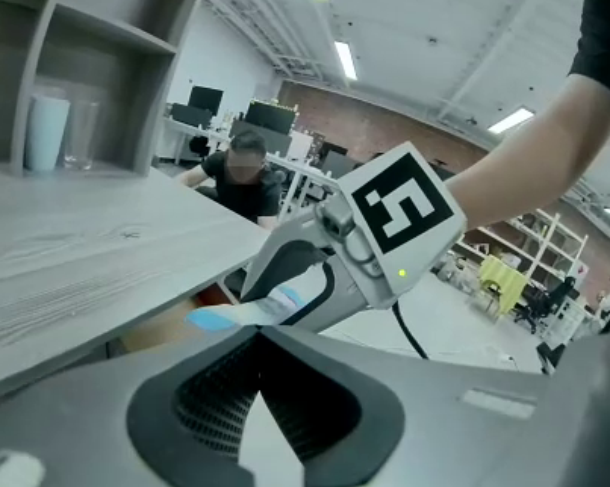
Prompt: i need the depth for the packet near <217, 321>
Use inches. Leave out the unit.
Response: 6.9

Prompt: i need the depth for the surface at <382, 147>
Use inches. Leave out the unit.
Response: 171.5

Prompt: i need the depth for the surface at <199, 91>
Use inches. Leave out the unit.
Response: 101.0

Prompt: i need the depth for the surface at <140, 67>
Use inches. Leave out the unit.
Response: 13.2

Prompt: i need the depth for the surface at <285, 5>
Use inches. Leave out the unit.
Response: 88.6

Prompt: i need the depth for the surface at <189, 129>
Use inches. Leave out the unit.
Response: 101.8

